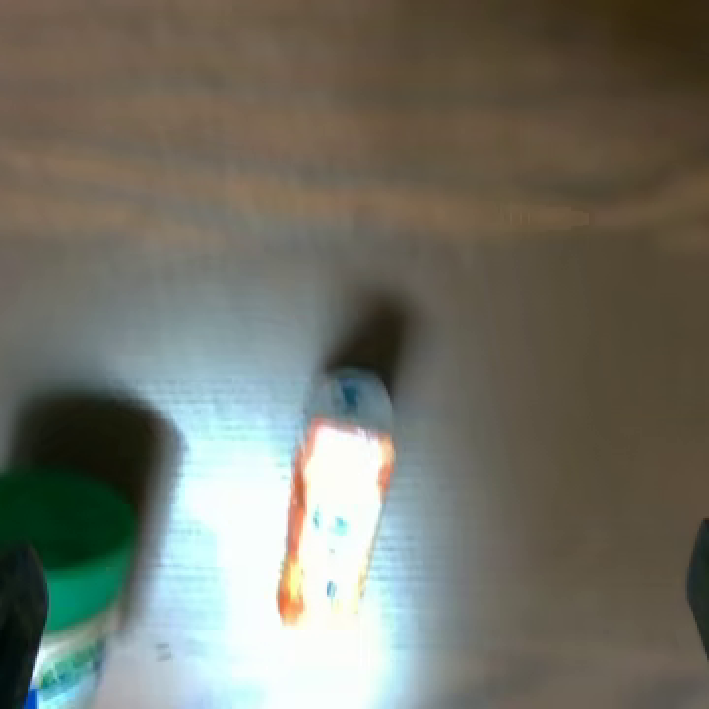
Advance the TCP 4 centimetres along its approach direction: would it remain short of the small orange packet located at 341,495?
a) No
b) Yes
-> b)
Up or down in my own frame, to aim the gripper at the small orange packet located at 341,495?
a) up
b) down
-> b)
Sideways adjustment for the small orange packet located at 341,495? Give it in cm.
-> Left 0.4 centimetres
